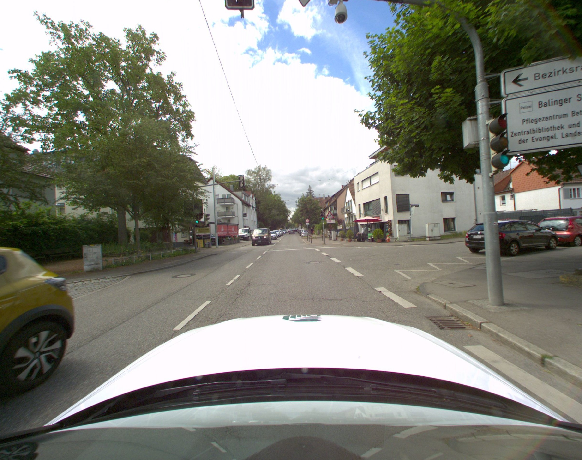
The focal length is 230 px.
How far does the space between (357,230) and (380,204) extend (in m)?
3.72

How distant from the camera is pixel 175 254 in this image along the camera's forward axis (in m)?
15.8

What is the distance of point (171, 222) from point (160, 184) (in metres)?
5.84

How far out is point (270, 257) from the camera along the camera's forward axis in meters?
13.7

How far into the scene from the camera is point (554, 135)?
3.58 meters

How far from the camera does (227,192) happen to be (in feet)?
164

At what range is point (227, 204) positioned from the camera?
47.8 m

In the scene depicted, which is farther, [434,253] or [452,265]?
[434,253]

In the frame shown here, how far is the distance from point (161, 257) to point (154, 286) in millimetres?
7995

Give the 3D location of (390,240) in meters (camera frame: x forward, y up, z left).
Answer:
(22.10, -0.96, -9.56)

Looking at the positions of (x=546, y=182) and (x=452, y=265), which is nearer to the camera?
(x=546, y=182)

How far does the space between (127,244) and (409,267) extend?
2116 centimetres

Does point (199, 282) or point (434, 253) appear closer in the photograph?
point (199, 282)

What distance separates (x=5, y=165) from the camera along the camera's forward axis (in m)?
10.8

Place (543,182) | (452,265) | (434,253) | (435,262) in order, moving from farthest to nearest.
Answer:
1. (434,253)
2. (435,262)
3. (452,265)
4. (543,182)

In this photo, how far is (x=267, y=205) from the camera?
237 feet

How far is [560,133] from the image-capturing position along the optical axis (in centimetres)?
355

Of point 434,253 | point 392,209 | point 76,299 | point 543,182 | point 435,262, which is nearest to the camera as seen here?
point 76,299

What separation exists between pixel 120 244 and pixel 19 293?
68.7 feet

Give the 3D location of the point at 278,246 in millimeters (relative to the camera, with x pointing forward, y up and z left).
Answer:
(22916, -1605, 1197)

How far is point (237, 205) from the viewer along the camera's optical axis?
163ft

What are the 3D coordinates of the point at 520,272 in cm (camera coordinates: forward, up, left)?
(611, -112, -623)

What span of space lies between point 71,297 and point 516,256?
13462mm
